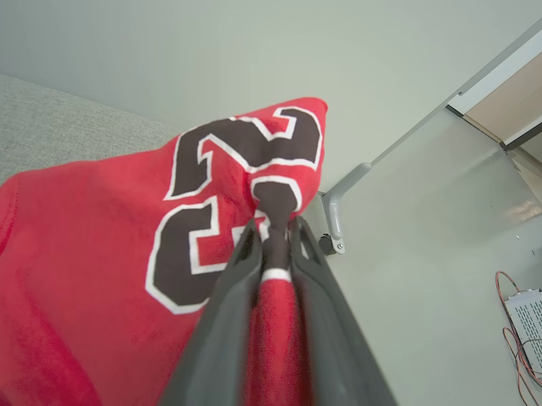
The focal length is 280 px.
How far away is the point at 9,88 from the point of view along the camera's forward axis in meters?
0.23

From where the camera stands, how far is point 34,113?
230 millimetres

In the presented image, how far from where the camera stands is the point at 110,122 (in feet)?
0.89

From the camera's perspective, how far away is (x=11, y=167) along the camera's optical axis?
194mm

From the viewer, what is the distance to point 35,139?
21.6cm

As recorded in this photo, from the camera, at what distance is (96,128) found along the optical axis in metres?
0.26

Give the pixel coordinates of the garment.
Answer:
[75,254]

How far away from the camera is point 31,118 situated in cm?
22.5

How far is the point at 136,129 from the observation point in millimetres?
284

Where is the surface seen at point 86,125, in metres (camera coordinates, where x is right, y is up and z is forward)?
(-0.171, 0.072, 0.252)
